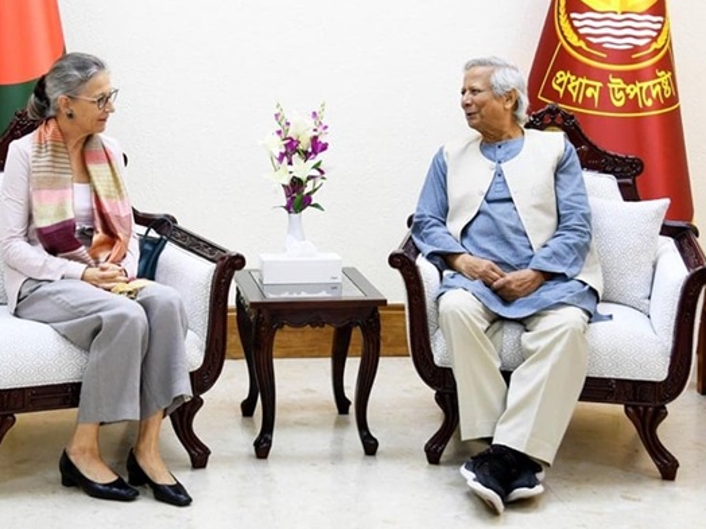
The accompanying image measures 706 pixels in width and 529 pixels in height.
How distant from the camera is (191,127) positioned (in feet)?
16.3

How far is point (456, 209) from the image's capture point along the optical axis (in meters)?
4.00

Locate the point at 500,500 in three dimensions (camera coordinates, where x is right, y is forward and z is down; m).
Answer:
(0.39, 3.40, 0.62)

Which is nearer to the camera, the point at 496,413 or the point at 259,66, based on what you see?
the point at 496,413

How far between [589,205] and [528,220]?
0.24m

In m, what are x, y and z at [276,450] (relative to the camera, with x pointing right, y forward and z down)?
(-0.23, 3.92, 0.57)

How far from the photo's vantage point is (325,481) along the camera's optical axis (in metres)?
3.65

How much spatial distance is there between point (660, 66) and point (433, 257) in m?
1.30

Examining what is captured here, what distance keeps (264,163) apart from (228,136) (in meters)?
0.18

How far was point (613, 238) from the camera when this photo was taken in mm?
4017

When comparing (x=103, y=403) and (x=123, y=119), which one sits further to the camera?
(x=123, y=119)

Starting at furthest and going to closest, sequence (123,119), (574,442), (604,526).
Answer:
(123,119), (574,442), (604,526)

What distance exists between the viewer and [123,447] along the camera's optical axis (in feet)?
12.9

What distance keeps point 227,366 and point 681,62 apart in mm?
2168

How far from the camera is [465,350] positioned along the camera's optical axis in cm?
367

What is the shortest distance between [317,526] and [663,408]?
112cm

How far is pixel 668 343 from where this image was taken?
3714 mm

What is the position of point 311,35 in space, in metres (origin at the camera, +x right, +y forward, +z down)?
(-0.16, 4.97, -0.89)

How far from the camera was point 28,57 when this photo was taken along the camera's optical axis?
170 inches

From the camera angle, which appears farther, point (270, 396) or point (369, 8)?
point (369, 8)

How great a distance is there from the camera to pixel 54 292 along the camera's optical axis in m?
3.59

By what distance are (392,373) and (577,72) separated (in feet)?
4.34

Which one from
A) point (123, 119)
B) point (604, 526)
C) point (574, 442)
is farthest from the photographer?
point (123, 119)
